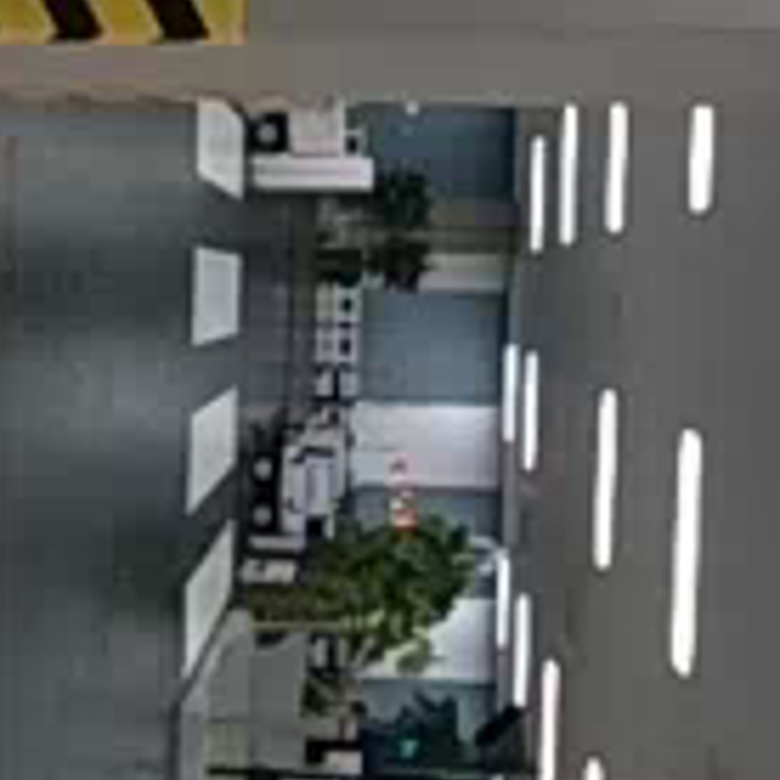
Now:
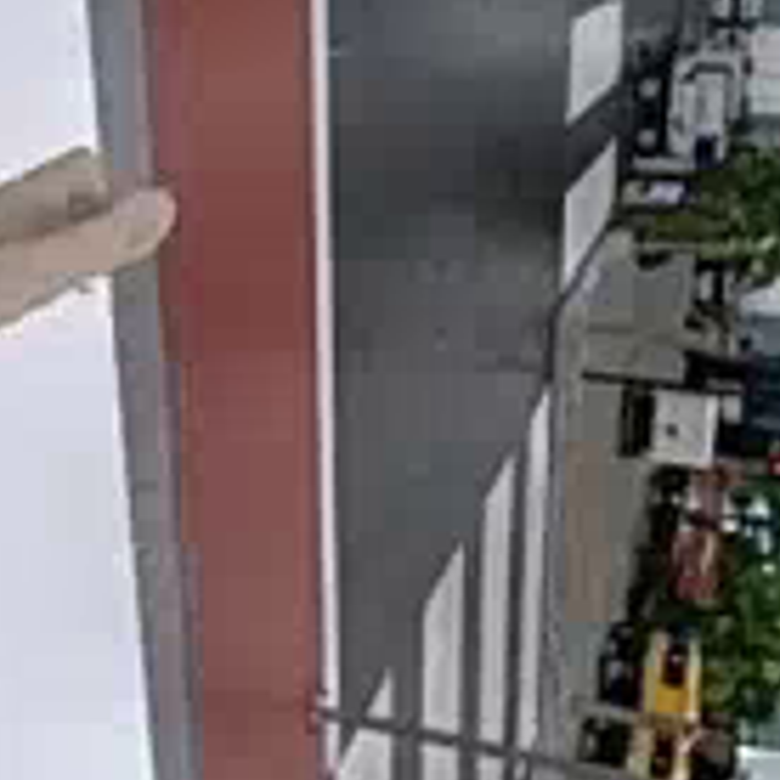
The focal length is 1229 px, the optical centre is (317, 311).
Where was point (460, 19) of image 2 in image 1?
[89, 430]
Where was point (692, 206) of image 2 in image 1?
[305, 585]
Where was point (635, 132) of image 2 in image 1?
[251, 511]
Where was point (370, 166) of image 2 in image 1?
[0, 587]
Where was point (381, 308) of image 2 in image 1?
[7, 732]
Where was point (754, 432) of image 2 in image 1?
out of view
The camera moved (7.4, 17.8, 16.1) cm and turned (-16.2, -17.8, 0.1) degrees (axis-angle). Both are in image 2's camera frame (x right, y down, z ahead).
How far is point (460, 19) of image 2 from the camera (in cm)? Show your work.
Same point in image 1: (89, 430)
Lens distortion: small
With the camera's turn undone = (89, 430) rotated by (16.2, 17.8, -0.1) degrees = (476, 77)
Parallax in y = 77 - 19 = 58 px
Pixels from centre = 77 - 311 = -234 px
Depth = (focal length * move down - pixels from centre * move ahead) / parallax = (1229 * 17.8 - (-234) * 16.1) / 58 = (21876.2 - (-3767.4)) / 58 = 25643.6 / 58 = 442.1 cm
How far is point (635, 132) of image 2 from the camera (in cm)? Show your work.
Same point in image 1: (251, 511)
Lens distortion: small
With the camera's turn undone = (251, 511) rotated by (16.2, 17.8, -0.1) degrees = (642, 159)
Parallax in y = 159 - 132 = 27 px
Pixels from centre = 159 - 311 = -152 px
Depth = (focal length * move down - pixels from centre * move ahead) / parallax = (1229 * 17.8 - (-152) * 16.1) / 27 = (21876.2 - (-2447.2)) / 27 = 24323.4 / 27 = 900.9 cm
